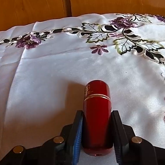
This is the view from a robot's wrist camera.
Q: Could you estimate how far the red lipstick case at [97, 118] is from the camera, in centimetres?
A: 10.5 cm
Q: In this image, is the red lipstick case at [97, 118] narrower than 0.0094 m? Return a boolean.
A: false
